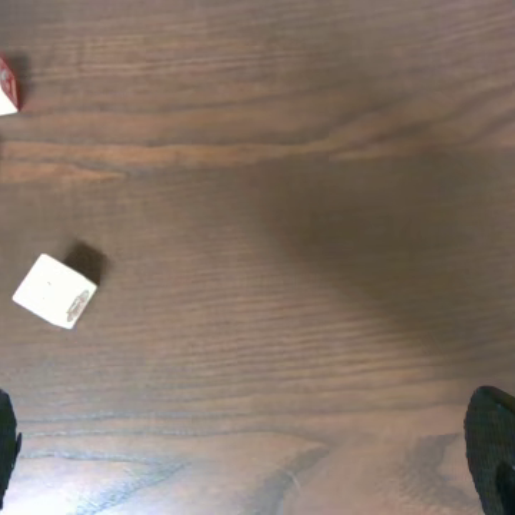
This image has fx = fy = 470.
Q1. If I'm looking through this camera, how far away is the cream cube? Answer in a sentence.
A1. It's 25.8 cm away.

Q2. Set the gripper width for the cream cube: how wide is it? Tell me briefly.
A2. Close to 3.7 cm.

